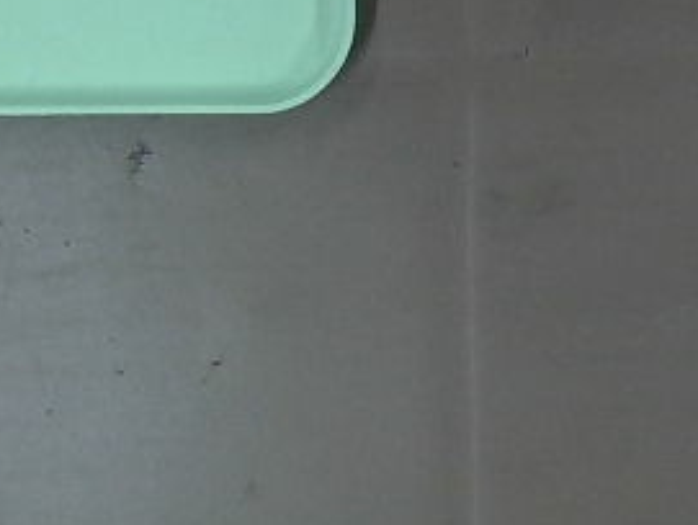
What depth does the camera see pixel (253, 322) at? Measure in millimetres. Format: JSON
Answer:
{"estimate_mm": 455}
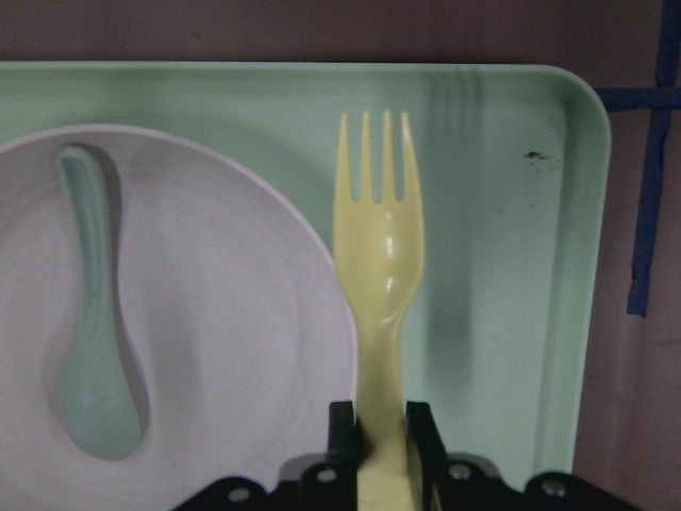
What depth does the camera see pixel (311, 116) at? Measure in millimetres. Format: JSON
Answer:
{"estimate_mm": 219}
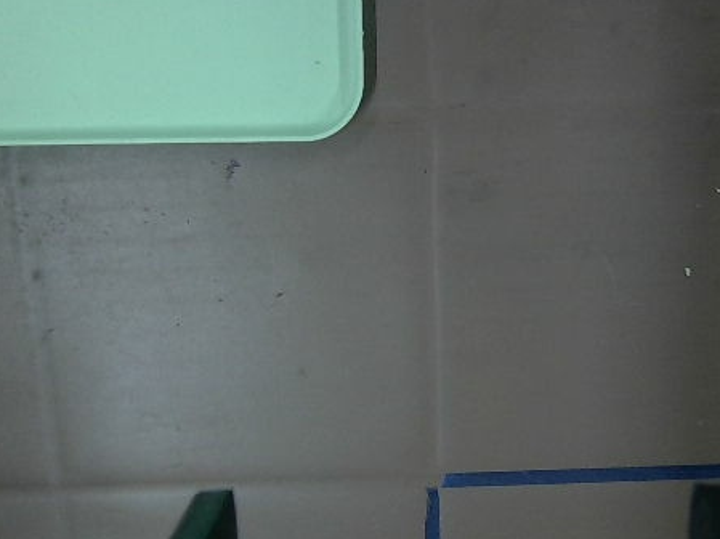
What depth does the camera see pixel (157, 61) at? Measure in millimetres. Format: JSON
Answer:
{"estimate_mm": 435}
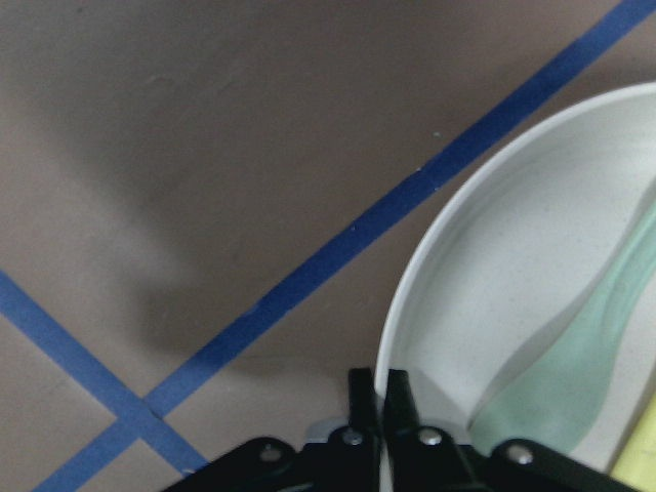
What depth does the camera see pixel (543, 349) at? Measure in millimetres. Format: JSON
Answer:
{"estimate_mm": 174}
